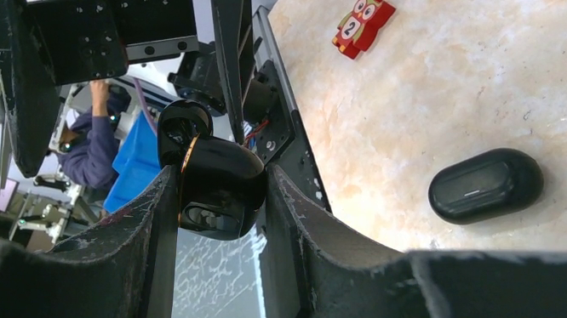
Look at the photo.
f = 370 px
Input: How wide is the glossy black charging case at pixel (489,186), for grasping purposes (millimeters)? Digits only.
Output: 37
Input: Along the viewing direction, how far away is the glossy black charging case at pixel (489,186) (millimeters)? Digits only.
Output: 218
